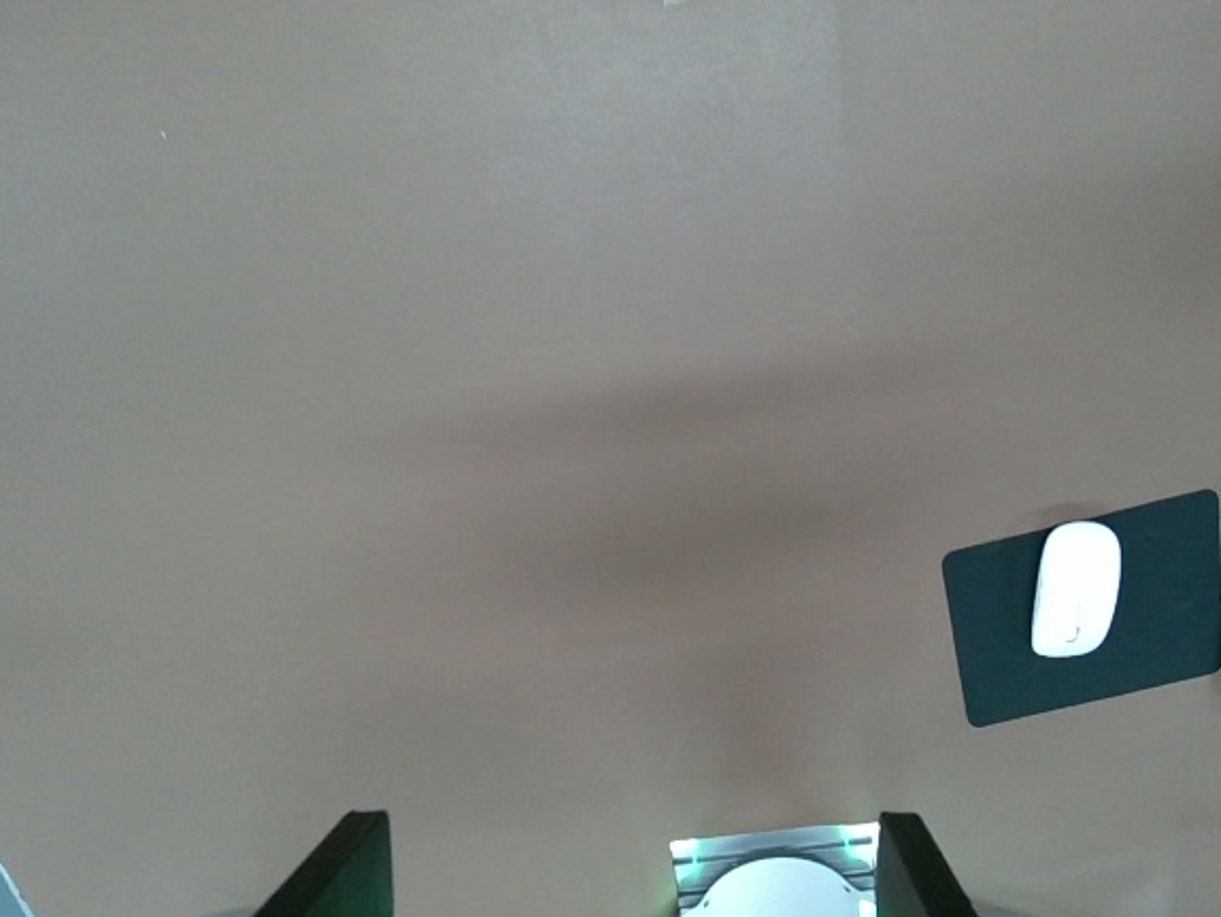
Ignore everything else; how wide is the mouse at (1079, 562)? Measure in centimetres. 6.1 centimetres
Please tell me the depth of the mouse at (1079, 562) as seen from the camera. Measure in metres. 0.596 metres
